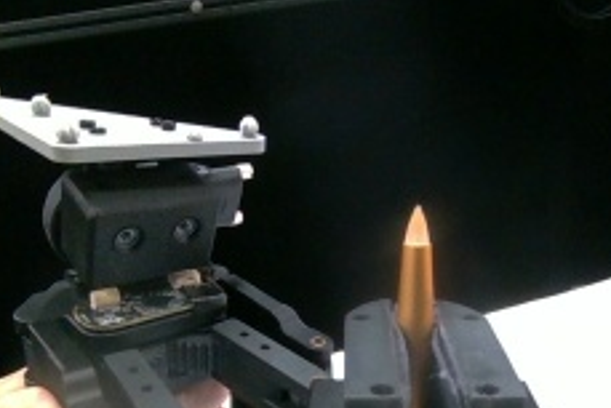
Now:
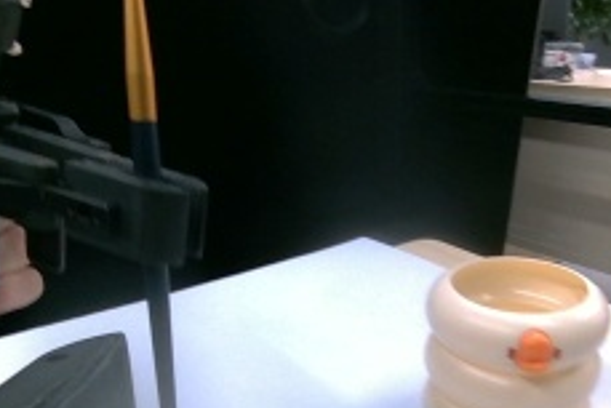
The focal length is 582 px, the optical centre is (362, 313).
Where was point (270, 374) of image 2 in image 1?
out of view
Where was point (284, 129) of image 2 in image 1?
[530, 132]
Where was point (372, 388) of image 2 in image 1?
out of view
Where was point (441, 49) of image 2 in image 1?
out of view
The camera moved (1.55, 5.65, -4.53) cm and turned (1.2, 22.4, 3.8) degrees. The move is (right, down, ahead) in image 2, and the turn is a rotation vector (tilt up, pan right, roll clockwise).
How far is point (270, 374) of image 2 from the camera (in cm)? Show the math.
Match in image 1: out of view, so can't triangulate
Depth by eye ≈ 43.1 cm
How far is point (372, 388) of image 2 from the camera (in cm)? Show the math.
Match in image 1: out of view, so can't triangulate
Depth by eye ≈ 41.3 cm
